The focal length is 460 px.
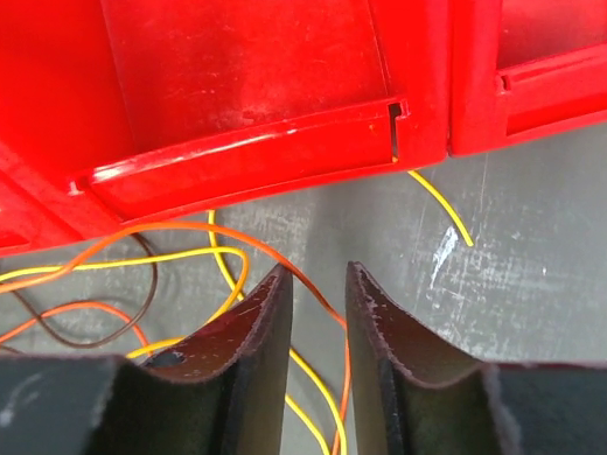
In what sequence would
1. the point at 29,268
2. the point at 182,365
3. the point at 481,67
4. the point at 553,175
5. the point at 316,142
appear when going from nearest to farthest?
1. the point at 182,365
2. the point at 481,67
3. the point at 316,142
4. the point at 553,175
5. the point at 29,268

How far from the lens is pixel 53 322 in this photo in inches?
7.71

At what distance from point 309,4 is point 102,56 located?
78mm

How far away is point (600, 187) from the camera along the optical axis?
0.530ft

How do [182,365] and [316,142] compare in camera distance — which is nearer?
[182,365]

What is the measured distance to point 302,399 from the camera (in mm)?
186

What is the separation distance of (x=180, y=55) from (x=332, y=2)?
0.060m

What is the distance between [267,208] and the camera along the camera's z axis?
0.586ft

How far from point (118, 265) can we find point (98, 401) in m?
0.167

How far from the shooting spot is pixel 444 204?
0.168 m

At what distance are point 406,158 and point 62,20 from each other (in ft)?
0.389

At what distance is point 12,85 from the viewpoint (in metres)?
0.121

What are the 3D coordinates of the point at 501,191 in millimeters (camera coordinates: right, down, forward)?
(74, -13, 166)

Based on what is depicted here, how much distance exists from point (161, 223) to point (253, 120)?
0.054 m

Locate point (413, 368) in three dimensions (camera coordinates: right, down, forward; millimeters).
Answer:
(17, 22, 70)

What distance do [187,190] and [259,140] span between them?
2.9cm

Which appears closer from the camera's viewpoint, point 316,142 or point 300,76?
point 316,142

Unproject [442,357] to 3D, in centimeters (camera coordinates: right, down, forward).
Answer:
(2.4, 2.2, 7.6)

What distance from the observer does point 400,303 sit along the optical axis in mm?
176

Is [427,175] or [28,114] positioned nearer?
[28,114]

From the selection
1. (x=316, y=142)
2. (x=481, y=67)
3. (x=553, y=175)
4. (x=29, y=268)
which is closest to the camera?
(x=481, y=67)

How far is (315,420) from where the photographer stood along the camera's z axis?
0.186 meters

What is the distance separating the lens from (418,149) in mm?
132
